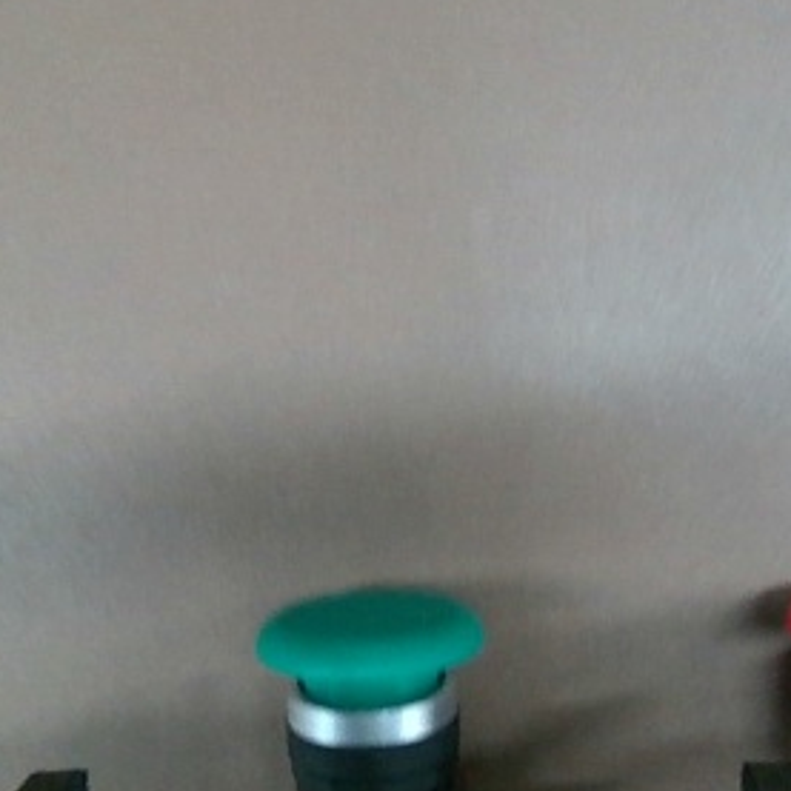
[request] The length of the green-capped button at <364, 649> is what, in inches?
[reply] 1.5 in
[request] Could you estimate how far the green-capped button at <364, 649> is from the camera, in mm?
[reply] 180 mm
